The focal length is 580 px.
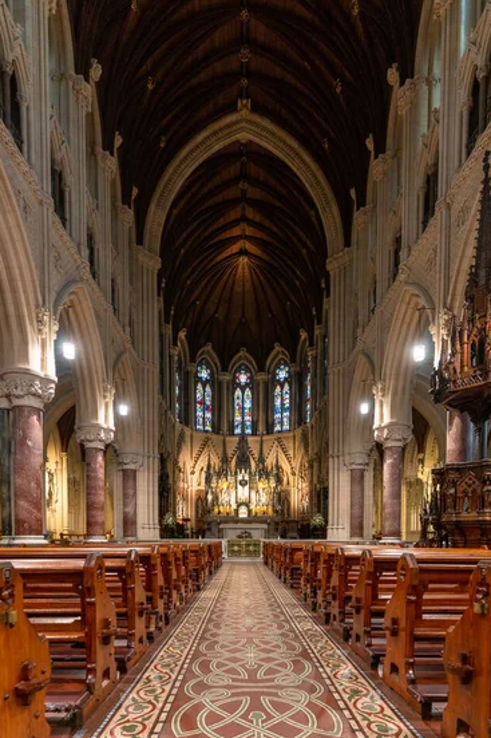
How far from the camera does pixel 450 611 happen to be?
483 cm

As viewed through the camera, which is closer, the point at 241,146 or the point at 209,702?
the point at 209,702

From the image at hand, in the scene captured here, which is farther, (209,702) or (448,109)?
(448,109)

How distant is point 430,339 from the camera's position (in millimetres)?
18532

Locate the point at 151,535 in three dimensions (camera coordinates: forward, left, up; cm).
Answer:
(2473, 401, -711)

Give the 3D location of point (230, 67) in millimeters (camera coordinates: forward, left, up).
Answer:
(25062, 633, 12979)

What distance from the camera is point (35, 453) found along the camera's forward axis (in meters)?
11.1

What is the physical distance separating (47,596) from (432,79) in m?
15.8

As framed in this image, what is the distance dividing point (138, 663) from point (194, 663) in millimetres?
545

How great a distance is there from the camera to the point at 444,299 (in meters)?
12.1

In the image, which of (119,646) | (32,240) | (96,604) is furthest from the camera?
(32,240)

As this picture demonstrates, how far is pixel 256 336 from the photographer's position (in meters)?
45.4

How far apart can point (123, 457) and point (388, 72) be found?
16874 millimetres

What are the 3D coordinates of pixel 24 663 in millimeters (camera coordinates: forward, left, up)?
(2991, 1145, -1528)

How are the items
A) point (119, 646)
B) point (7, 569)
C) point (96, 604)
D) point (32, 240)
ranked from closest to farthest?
1. point (7, 569)
2. point (96, 604)
3. point (119, 646)
4. point (32, 240)

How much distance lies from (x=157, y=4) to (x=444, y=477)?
18.5 meters

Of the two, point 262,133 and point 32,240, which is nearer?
point 32,240

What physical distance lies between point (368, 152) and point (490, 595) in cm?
2137

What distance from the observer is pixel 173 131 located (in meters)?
25.8

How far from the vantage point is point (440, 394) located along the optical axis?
32.1 feet

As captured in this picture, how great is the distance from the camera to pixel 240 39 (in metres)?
23.6

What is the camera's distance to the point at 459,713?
3.39 metres

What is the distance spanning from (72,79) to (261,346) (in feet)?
101
